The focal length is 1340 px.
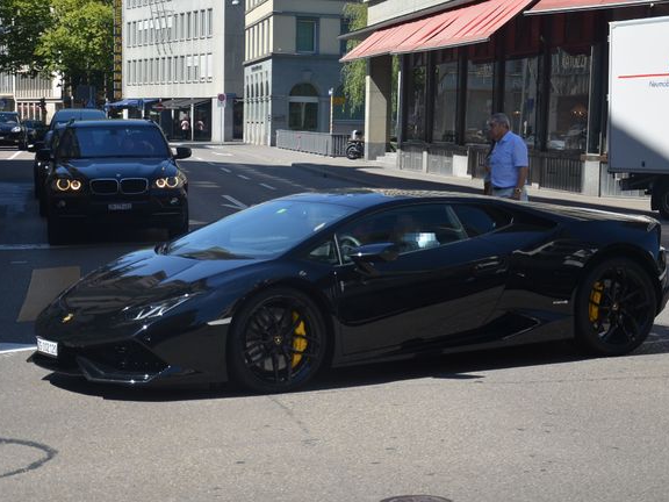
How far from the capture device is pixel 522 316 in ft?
29.0

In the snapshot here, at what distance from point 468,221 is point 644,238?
4.63 ft

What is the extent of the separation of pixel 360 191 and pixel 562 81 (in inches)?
964

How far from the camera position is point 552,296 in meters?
8.93

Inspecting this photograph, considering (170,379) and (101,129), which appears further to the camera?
(101,129)

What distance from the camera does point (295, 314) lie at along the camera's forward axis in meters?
7.95

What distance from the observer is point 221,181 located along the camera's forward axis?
117ft

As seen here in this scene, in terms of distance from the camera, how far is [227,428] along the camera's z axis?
23.1 ft

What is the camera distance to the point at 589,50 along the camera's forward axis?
31.1m

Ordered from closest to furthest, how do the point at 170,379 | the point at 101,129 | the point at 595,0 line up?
the point at 170,379, the point at 101,129, the point at 595,0

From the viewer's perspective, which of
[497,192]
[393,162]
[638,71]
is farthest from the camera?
[393,162]

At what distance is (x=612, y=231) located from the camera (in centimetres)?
921

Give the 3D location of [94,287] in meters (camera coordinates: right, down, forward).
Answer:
(-1.48, 0.23, 8.26)

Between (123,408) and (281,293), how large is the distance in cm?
113

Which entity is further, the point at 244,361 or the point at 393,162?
the point at 393,162

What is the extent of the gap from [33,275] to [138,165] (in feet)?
11.7

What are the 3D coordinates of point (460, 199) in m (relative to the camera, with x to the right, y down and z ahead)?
(0.84, -0.34, 8.88)

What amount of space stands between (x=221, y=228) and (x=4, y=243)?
33.0ft

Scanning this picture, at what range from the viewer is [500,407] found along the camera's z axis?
7.59 meters

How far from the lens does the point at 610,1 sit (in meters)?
28.7

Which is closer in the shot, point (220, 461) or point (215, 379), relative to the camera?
point (220, 461)

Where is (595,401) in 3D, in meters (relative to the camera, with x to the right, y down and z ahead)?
(1.52, 0.88, 7.77)

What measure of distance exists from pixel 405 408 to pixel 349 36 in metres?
47.6
